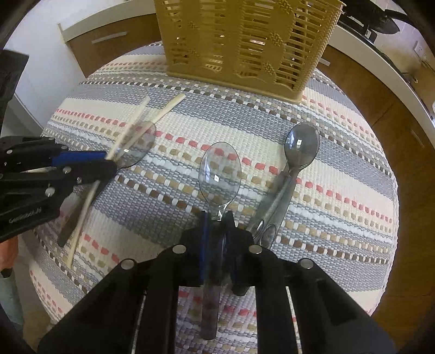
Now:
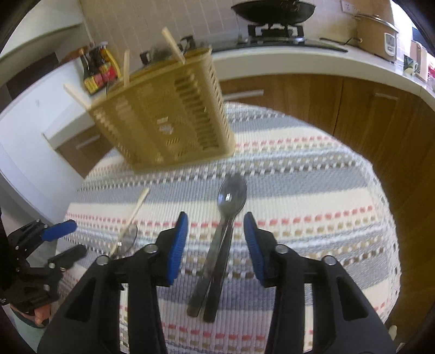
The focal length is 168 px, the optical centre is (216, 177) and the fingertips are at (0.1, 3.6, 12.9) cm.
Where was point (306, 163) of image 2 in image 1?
[361, 152]
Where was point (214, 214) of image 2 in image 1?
[274, 158]
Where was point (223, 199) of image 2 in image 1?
[294, 144]
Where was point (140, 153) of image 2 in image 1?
[194, 52]
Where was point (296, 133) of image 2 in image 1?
[355, 119]
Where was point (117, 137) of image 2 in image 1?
[177, 25]
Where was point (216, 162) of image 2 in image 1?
[280, 102]
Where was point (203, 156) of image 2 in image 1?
[269, 90]
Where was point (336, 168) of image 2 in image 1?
[379, 171]
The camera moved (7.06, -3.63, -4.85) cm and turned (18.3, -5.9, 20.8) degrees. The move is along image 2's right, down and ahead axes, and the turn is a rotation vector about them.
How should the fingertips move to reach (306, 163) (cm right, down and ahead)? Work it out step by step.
In image 1: (361, 152)
Lens distortion: too large to triangulate
Estimated depth ≈ 20.2 cm
Right of the camera ≈ 12.1 cm
Down from the camera ≈ -1.9 cm
From the fingertips = (right, down, depth) − fingertips = (12.1, -1.9, 20.2) − (0.1, 3.6, 12.9) = (12.0, -5.5, 7.3) cm
Would the fingertips close on that exact spot? no
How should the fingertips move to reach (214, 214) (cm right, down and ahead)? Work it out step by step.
In image 1: (274, 158)
Lens distortion: small
Without the rotation = (274, 158) rotated by (-18.3, 5.9, -20.8) degrees = (292, 188)
Parallax in x = 292 − 214 = 78 px
Pixels from centre = 292 − 216 = 76 px
Depth = (focal length × move right − pixels from centre × move ahead) ÷ parallax = (168 × 7.06 − 76 × (-4.85)) ÷ 78 = (1186.08 − (-368.6)) ÷ 78 = 1554.68 ÷ 78 = 19.9 cm
Right of the camera ≈ -0.2 cm
Down from the camera ≈ 4.6 cm
From the fingertips = (right, down, depth) − fingertips = (-0.2, 4.6, 19.9) − (0.1, 3.6, 12.9) = (-0.3, 1.0, 7.0) cm
Would the fingertips close on that exact spot? no
